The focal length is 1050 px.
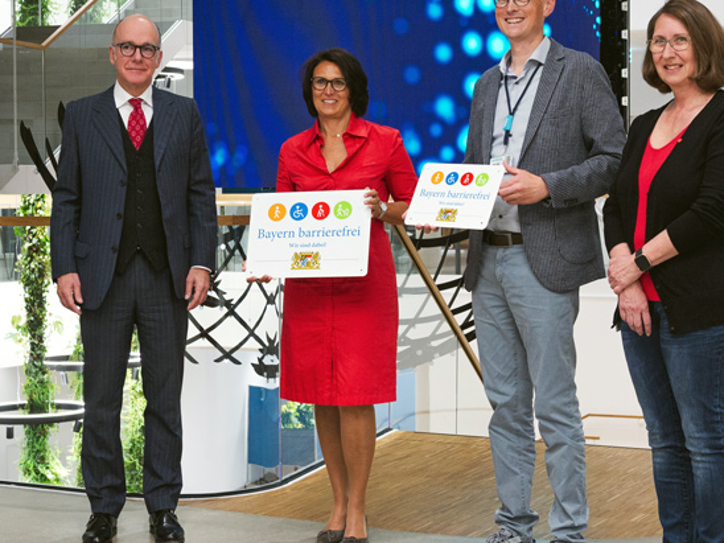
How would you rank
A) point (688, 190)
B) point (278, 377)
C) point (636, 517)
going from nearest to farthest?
point (688, 190), point (636, 517), point (278, 377)

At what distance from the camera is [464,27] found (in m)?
4.00

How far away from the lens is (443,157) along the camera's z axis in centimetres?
407

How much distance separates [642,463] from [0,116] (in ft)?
21.3

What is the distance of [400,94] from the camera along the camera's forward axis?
4.08 m

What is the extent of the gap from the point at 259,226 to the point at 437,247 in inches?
74.5

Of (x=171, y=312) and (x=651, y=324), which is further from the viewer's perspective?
(x=171, y=312)

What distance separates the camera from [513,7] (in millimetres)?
2869

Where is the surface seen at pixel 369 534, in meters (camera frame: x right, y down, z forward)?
(0.02, 0.86, 3.44)

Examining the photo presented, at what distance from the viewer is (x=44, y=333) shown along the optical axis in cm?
613

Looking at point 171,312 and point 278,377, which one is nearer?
point 171,312

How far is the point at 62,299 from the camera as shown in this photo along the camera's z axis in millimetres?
3257

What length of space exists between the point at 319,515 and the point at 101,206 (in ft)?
4.36

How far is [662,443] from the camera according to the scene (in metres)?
2.71

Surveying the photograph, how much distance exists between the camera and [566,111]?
2.89m

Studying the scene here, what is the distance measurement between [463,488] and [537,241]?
151 cm

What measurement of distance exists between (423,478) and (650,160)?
77.7 inches

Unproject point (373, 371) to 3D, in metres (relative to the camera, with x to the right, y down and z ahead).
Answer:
(0.03, 0.31, 3.22)

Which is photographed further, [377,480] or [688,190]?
[377,480]

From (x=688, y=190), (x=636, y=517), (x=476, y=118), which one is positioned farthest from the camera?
(x=636, y=517)

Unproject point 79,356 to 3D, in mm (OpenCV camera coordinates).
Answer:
(-1546, 464, 5671)

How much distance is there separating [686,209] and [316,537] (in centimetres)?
159

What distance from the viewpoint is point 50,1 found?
32.8 ft
